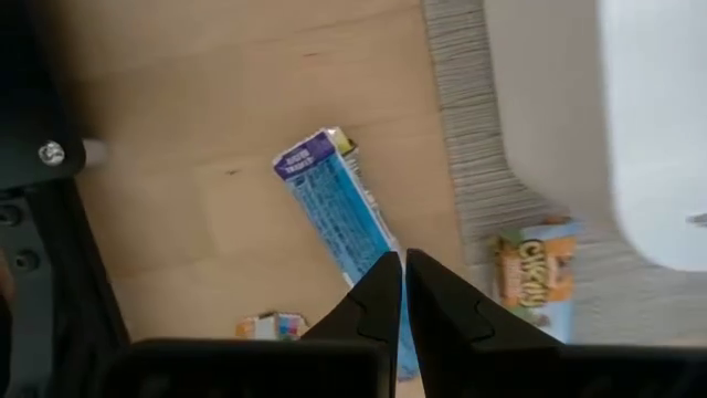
* **closer to camera (the blue bar located at column 336, row 221 vs the surface at column 584, row 272):** The blue bar located at column 336, row 221.
* **the surface at column 217, row 171 depth (from camera):** 17.5 cm.
* **the surface at column 88, row 294 or the surface at column 597, row 134 in front:** The surface at column 597, row 134.
